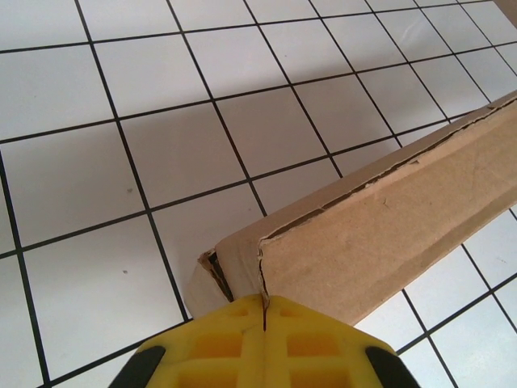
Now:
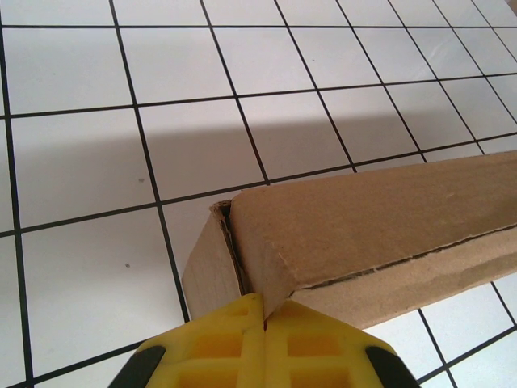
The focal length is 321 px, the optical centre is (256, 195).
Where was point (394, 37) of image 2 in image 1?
[364, 24]
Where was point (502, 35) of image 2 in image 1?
[470, 9]
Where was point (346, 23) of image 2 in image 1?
[316, 15]
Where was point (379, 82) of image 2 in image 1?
[351, 70]
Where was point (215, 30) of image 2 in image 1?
[186, 35]
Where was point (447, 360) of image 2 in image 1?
[427, 328]
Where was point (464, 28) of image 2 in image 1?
[432, 7]
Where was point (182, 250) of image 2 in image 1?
[175, 252]
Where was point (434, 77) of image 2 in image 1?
[404, 60]
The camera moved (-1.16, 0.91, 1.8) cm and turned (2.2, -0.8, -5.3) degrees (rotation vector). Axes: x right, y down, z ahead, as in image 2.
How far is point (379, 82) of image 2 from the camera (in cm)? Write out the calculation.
In image 1: (351, 70)
Lens distortion: small
Without the rotation = (351, 70) rotated by (-2.2, 0.8, 5.3) degrees = (365, 93)
Disparity in x = 365 - 379 = -14 px
Pixels from centre = 365 - 256 = 109 px
Depth = (focal length * move right - pixels from centre * move ahead) / disparity = (321 * (-1.16) - 109 * 1.8) / (-14) = (-372.36 - 196.2) / (-14) = -568.56 / (-14) = 40.6 cm
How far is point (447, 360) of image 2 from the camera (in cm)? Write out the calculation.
In image 1: (427, 328)
Lens distortion: small
Without the rotation = (427, 328) rotated by (-2.2, 0.8, 5.3) degrees = (422, 360)
Disparity in x = 422 - 447 = -25 px
Pixels from centre = 422 - 256 = 166 px
Depth = (focal length * move right - pixels from centre * move ahead) / disparity = (321 * (-1.16) - 166 * 1.8) / (-25) = (-372.36 - 298.8) / (-25) = -671.16 / (-25) = 26.8 cm
